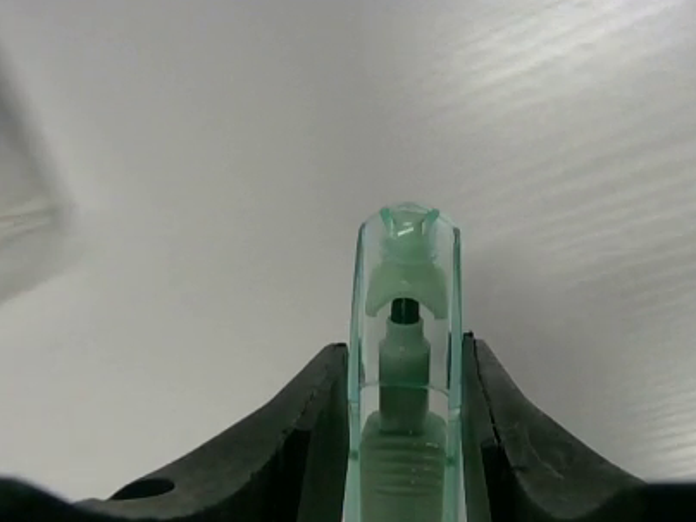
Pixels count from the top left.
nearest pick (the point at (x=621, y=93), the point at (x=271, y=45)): the point at (x=621, y=93)
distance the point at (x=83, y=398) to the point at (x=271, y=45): 0.157 m
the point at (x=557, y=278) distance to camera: 0.214 m
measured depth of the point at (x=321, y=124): 0.233 m
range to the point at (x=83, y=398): 0.282 m
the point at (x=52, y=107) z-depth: 0.267 m
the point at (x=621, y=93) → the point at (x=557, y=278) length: 0.061 m
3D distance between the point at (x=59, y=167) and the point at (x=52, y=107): 0.022 m
